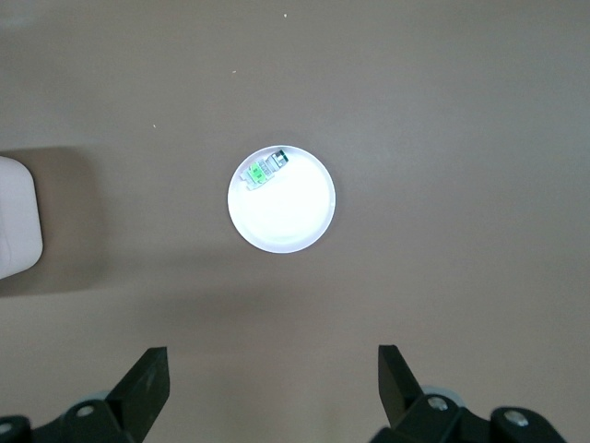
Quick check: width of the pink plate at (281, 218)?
18.6cm.
